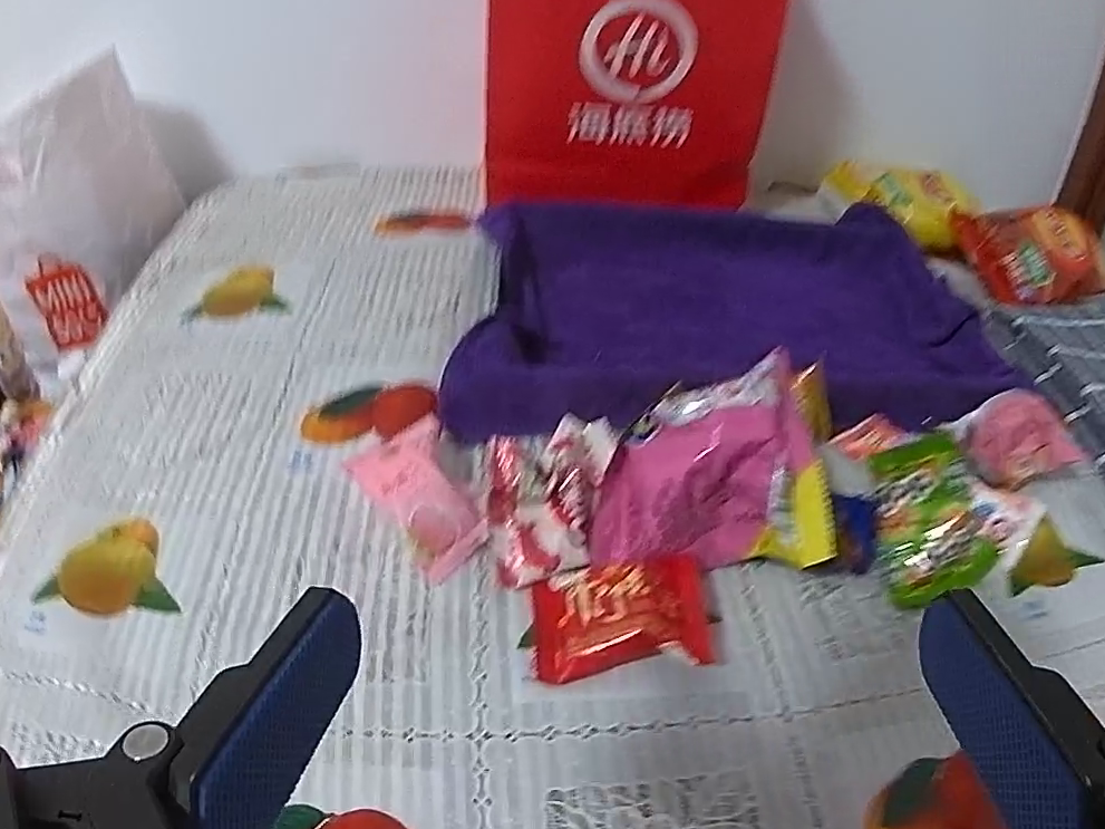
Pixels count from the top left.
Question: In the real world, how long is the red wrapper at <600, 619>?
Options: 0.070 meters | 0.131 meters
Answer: 0.070 meters

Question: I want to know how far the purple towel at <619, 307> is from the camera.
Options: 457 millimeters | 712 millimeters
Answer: 457 millimeters

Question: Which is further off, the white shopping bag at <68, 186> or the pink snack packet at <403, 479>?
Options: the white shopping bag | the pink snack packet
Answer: the white shopping bag

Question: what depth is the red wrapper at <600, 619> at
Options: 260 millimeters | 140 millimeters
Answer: 260 millimeters

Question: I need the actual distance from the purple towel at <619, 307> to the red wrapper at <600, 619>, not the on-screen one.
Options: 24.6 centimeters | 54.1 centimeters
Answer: 24.6 centimeters

